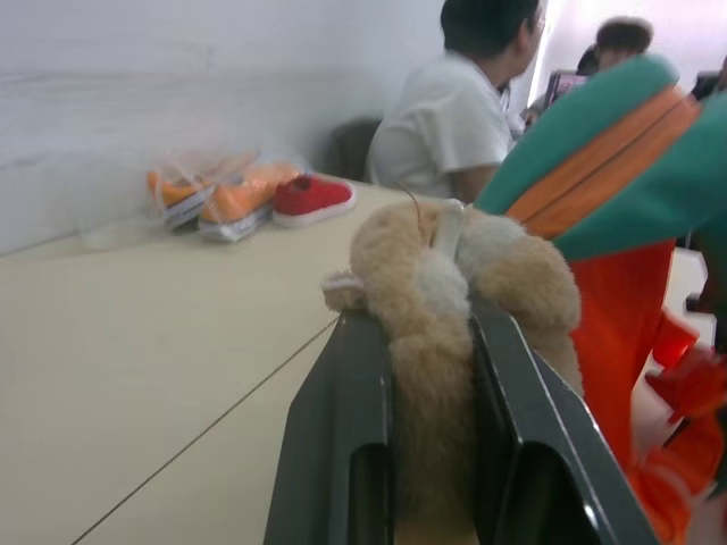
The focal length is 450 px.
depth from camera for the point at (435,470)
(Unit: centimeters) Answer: 6.8
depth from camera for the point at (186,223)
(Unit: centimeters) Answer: 55.1
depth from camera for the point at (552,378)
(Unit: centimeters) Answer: 6.4
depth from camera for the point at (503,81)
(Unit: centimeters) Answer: 94.9
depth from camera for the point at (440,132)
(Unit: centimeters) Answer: 87.0
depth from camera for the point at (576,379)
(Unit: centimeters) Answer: 9.4
